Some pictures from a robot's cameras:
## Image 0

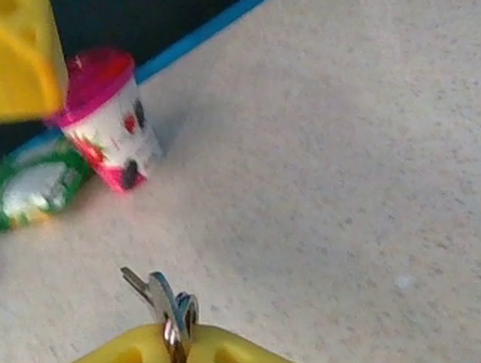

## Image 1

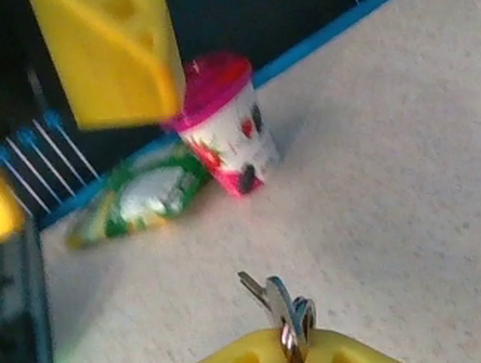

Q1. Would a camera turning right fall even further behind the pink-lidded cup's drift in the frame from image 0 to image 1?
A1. no

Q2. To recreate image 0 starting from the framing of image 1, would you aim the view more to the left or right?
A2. right

